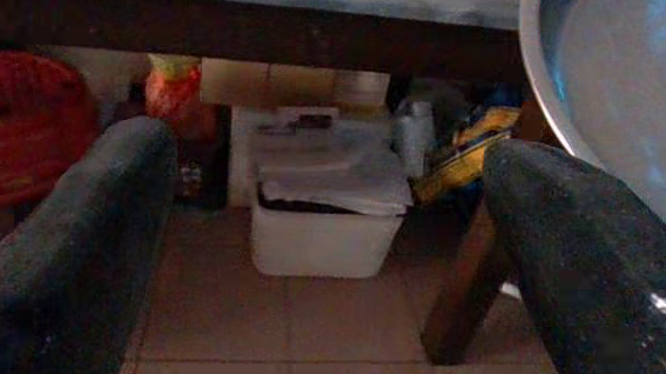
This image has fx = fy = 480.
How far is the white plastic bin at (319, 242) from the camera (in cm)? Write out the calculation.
Real size ≈ 29.2 cm
Endpoints: (253, 231), (385, 254)
Apparent size = sqrt((385 - 253)^2 + (254 - 231)^2) = 134 px
Distance = focal length * real size / apparent size = 480 * 29.2 / 134 = 104.6 cm
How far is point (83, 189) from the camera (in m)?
0.07
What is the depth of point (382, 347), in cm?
95.2
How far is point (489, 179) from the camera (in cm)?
10.0
